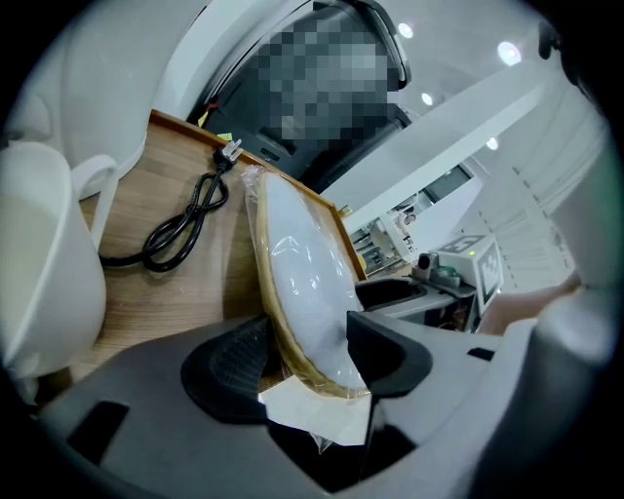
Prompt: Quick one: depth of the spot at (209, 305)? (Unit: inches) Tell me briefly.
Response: That's 3.8 inches.

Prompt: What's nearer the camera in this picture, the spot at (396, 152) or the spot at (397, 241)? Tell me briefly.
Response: The spot at (396, 152) is closer.

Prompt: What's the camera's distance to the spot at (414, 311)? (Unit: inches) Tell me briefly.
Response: Roughly 3.9 inches from the viewpoint.

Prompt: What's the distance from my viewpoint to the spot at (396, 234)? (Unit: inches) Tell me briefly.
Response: Close to 29.3 inches.

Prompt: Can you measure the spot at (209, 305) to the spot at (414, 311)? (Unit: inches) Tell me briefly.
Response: Estimated: 6.5 inches.

